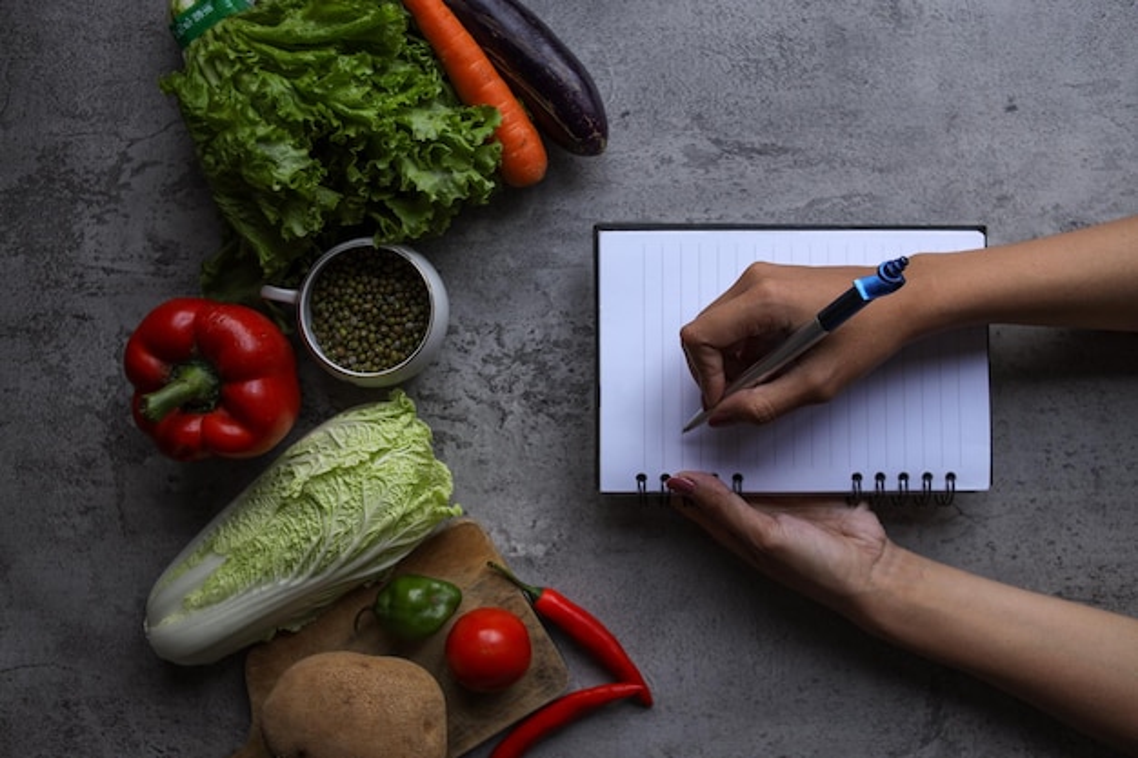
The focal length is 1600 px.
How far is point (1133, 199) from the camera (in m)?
0.902
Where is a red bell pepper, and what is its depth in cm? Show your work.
Pixel: (211, 380)
Edge pixels: (129, 339), (295, 420)
Span in pixels = sqrt((295 - 129)**2 + (420 - 339)**2) = 185 px
Actual span ~ 9.8 cm
Distance = focal length * actual span / span in pixels = 1600 * 9.8 / 185 = 84.8 cm
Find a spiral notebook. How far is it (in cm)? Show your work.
Pixel: (802, 444)
Edge pixels: (598, 328), (988, 426)
Span in pixels = sqrt((988 - 598)**2 + (426 - 328)**2) = 402 px
Actual span ~ 21.9 cm
Distance = focal length * actual span / span in pixels = 1600 * 21.9 / 402 = 87.2 cm
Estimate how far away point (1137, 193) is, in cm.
90.1
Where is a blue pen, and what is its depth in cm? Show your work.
Pixel: (817, 329)
Edge pixels: (684, 428), (908, 260)
Span in pixels = sqrt((908 - 684)**2 + (428 - 260)**2) = 280 px
Actual span ~ 12.8 cm
Distance = focal length * actual span / span in pixels = 1600 * 12.8 / 280 = 73.1 cm
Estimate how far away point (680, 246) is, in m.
0.876
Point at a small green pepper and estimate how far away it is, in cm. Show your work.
Pixel: (415, 606)
Edge pixels: (375, 613), (460, 597)
Span in pixels = sqrt((460 - 375)**2 + (613 - 597)**2) = 86 px
Actual span ~ 4.8 cm
Distance = focal length * actual span / span in pixels = 1600 * 4.8 / 86 = 89.3 cm
